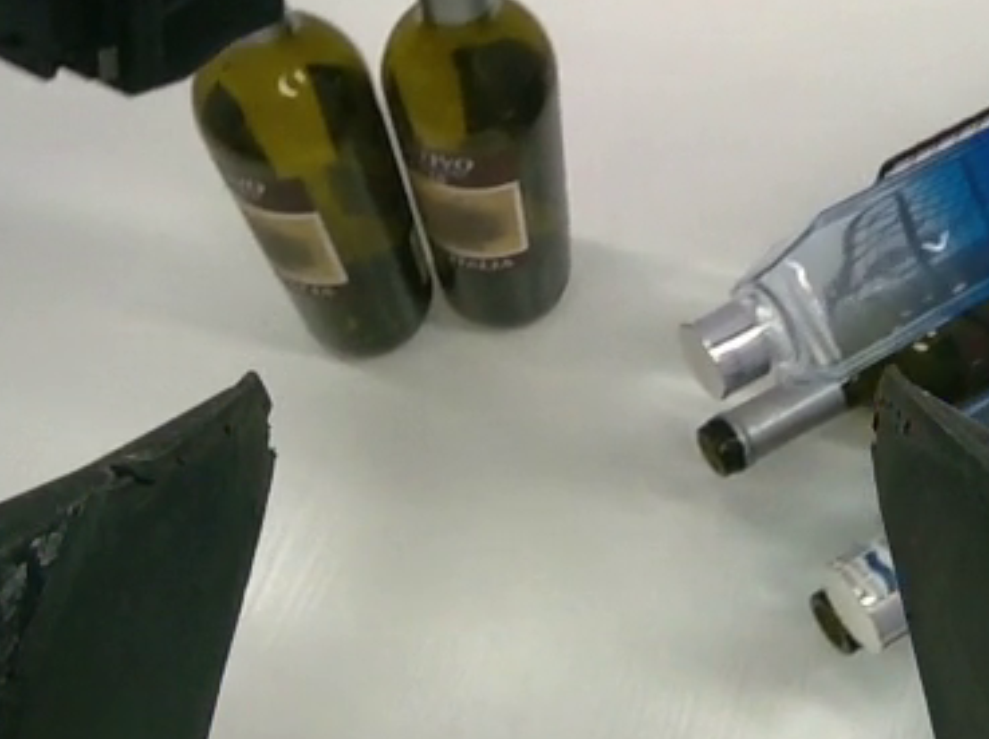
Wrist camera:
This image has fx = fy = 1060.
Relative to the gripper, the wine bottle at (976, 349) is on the right.
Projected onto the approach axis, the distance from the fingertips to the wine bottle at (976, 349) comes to 7.6 in.
